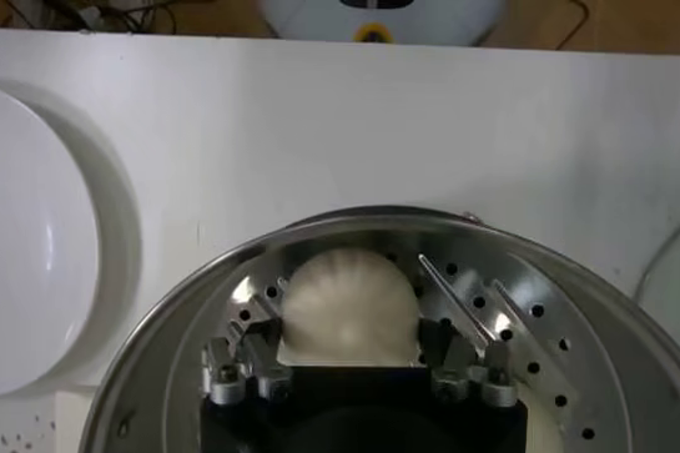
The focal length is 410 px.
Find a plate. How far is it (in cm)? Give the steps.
Pixel: (10, 216)
Edge pixels: (13, 99), (13, 389)
Size in the image = 389 − 99 = 290 px
Real size ≈ 29.5 cm
Depth = focal length × real size ÷ size in the image = 410 × 29.5 ÷ 290 = 41.7 cm
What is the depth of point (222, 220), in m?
0.401
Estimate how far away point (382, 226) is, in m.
0.175
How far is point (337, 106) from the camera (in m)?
0.381
